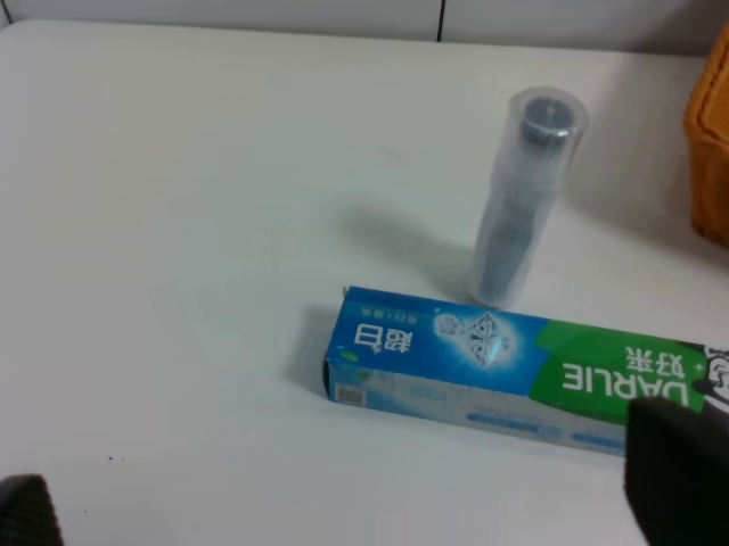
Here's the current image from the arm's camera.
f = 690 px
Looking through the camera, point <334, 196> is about 22 in away.
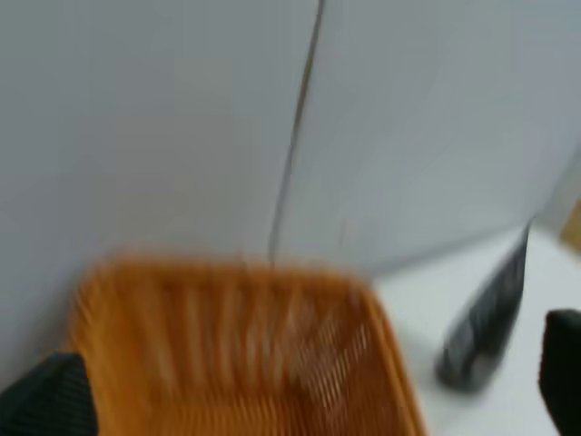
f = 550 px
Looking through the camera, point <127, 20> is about 13 in away.
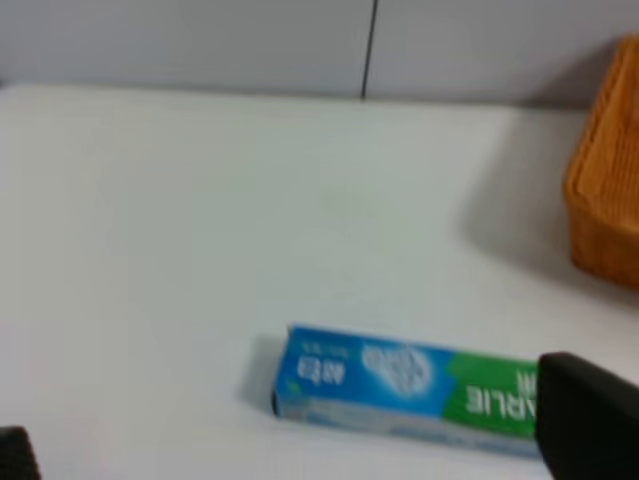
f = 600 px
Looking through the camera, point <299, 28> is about 27 in away.
